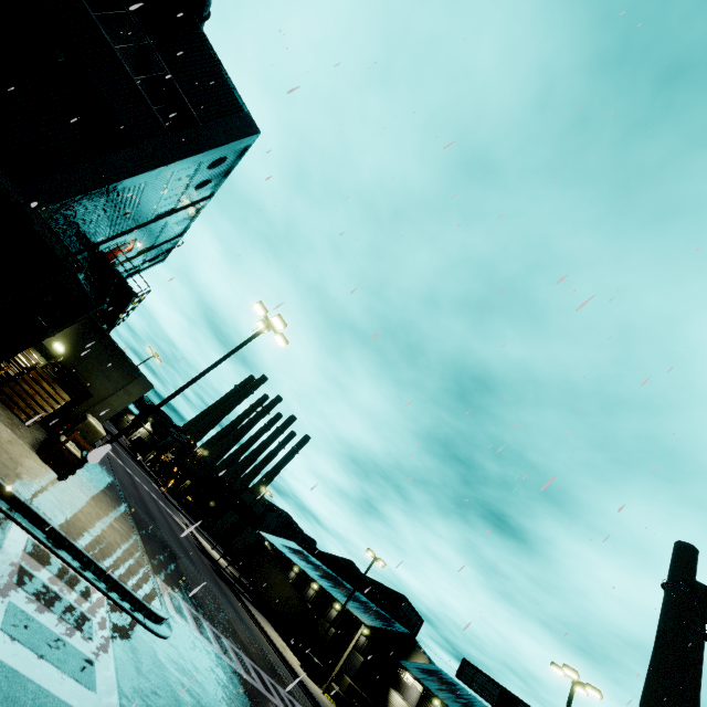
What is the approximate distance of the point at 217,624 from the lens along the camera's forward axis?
1648 cm

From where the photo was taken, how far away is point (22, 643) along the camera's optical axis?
16.9 ft

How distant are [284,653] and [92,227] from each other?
30120 millimetres

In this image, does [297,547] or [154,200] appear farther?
[297,547]

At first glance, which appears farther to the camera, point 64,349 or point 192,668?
point 64,349

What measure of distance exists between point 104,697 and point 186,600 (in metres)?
11.2

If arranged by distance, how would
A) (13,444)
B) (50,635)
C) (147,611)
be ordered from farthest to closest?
(13,444) > (147,611) > (50,635)

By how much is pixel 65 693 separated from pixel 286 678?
2071cm

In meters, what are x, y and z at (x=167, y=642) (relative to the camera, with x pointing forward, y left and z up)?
(9.76, 5.14, -7.97)

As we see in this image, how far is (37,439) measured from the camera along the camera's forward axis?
49.3ft

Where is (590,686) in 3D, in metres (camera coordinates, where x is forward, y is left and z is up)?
(18.89, -12.66, -17.80)

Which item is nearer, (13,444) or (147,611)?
(147,611)

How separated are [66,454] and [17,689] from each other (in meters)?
10.2

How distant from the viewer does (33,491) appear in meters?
9.35

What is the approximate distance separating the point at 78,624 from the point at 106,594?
2.29 metres

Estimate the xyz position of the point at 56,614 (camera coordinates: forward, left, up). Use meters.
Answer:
(6.43, 5.39, -4.75)

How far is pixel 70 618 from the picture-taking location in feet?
22.0

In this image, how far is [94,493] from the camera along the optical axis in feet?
49.7

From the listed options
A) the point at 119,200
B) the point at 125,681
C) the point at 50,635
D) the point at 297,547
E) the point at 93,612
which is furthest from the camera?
the point at 297,547

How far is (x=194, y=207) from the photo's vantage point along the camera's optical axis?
2334cm

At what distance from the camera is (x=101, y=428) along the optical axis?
14.6 meters

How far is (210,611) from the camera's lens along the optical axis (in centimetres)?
1756

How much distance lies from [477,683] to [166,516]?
36083mm
